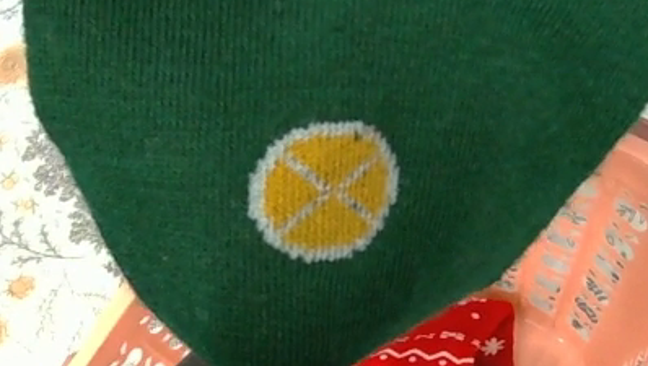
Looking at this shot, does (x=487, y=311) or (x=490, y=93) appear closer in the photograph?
(x=490, y=93)

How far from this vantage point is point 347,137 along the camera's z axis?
0.079 meters

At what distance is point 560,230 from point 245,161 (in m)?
0.267

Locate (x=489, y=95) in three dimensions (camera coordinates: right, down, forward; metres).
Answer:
(0.019, -0.010, 0.084)

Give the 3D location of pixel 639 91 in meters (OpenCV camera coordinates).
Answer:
(0.038, -0.011, 0.090)

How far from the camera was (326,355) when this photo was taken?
0.283ft

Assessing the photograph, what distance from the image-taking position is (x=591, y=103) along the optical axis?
0.292 feet

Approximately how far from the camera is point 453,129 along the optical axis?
83mm

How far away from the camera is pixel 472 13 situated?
0.081 metres

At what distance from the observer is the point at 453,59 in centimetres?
8.2

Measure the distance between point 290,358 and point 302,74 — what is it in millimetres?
34

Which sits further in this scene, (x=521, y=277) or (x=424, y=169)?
(x=521, y=277)

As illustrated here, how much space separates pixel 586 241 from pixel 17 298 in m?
0.375

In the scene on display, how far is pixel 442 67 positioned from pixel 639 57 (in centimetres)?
2.5

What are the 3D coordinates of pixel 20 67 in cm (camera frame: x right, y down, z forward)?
(-25.9, -9.9, 58.6)

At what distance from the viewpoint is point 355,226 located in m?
0.082

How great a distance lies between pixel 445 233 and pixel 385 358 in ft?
0.973

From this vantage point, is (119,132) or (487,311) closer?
(119,132)

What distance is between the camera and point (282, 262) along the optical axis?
0.266ft

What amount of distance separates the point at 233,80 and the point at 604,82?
0.045m

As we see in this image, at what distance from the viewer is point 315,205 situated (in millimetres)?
80
